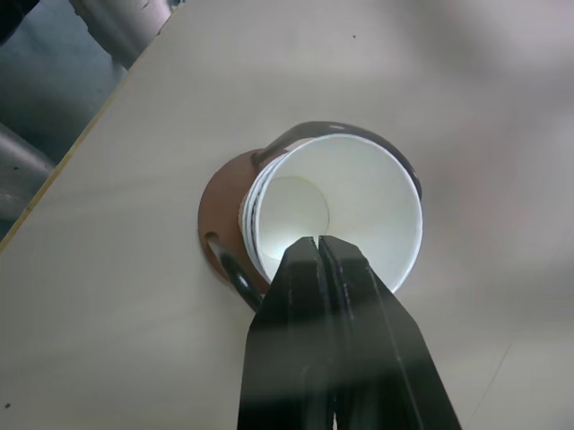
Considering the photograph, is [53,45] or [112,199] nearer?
[112,199]

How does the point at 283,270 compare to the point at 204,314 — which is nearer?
the point at 283,270

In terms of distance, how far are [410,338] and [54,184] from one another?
0.774ft

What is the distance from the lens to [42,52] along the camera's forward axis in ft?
2.749

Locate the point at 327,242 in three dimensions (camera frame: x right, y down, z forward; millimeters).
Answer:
(11, 7, 88)

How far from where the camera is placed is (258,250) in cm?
16.1

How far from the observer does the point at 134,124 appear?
234mm

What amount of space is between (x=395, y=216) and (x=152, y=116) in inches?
6.74

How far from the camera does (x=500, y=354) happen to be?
327mm

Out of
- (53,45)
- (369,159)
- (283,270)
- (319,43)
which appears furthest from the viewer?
(53,45)

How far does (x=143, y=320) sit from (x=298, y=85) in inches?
7.84

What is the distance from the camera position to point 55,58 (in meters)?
0.848

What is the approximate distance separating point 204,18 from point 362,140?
0.163m

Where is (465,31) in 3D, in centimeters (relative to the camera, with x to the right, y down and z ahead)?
(15.8, -15.9, 30.4)

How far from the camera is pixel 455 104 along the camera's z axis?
0.992 ft

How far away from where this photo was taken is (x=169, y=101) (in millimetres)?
239

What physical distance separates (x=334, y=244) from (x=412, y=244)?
87 mm

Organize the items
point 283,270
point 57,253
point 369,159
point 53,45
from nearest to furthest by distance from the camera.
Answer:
point 283,270, point 369,159, point 57,253, point 53,45

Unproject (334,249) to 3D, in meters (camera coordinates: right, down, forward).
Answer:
(0.012, 0.008, 0.082)

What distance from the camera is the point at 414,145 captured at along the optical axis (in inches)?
11.49

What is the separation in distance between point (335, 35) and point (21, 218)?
0.254m

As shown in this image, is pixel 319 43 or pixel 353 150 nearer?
pixel 353 150

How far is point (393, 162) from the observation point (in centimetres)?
15.2
